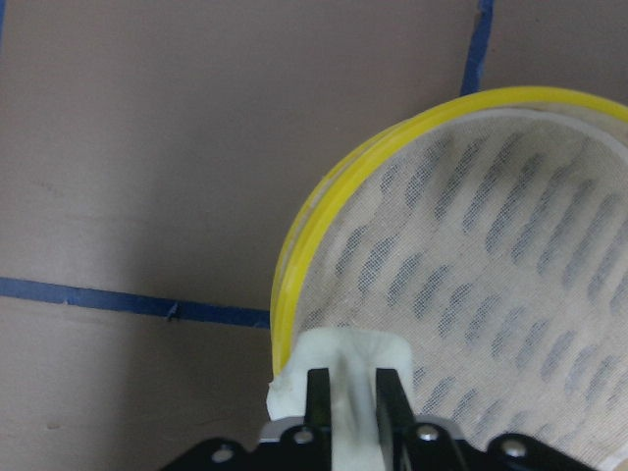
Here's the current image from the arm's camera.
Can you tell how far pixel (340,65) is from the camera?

about 0.236 m

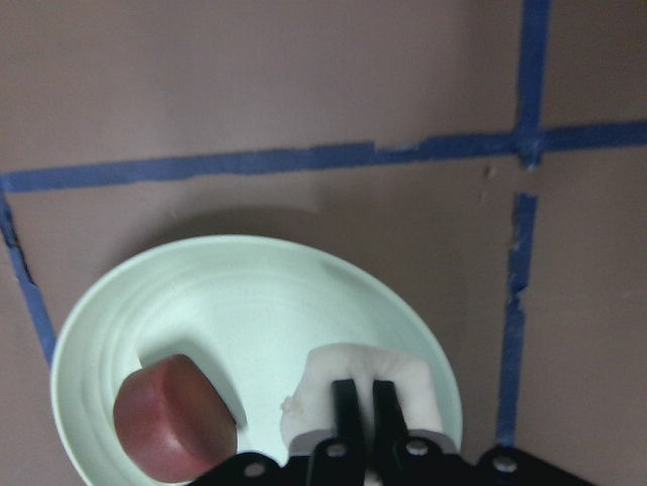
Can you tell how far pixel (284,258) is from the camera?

about 0.243 m

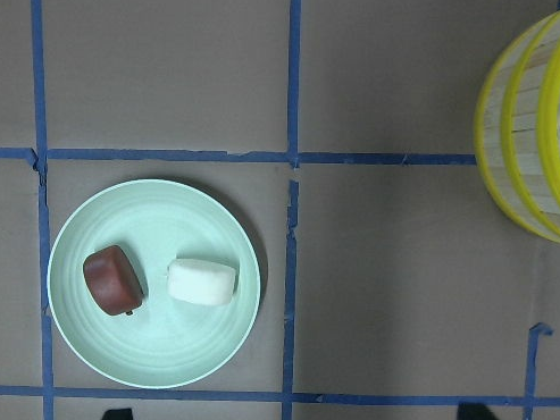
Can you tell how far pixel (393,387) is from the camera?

about 0.528 m

